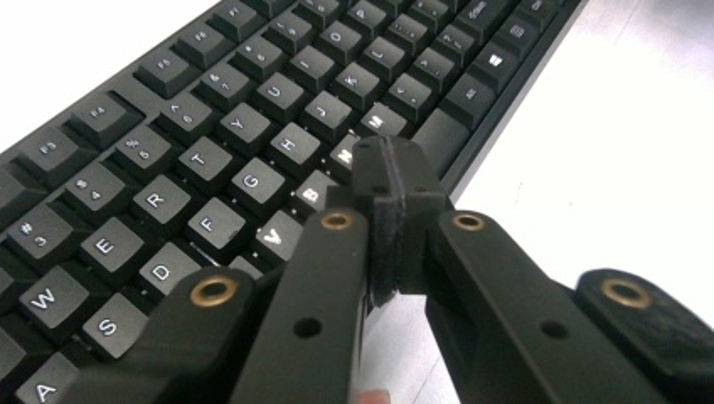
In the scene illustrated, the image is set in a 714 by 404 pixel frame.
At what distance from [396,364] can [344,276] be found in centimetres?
7.1

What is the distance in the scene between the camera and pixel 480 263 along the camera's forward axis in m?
0.07

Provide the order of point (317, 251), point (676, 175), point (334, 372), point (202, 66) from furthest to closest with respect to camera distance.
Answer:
point (676, 175), point (202, 66), point (317, 251), point (334, 372)

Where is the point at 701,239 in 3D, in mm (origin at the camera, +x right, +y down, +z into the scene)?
(142, 16, 149)

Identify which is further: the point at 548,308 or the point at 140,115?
the point at 140,115

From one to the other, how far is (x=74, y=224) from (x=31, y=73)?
0.09 m

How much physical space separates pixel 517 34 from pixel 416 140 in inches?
3.10

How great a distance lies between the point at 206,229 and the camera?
0.369ft

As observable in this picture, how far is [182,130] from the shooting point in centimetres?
12.6

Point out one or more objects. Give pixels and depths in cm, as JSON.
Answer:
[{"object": "keyboard", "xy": [209, 127], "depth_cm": 13.1}]

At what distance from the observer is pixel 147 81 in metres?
0.14

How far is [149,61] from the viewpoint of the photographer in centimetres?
13.6

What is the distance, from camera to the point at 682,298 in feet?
0.45

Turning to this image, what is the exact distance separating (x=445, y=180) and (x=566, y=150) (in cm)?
7.0

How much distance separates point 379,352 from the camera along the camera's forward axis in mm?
121

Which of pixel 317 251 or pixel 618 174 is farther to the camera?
pixel 618 174

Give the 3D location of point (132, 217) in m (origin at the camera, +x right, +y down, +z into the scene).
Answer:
(-0.073, 0.005, 0.117)

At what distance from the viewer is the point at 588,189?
0.15 metres
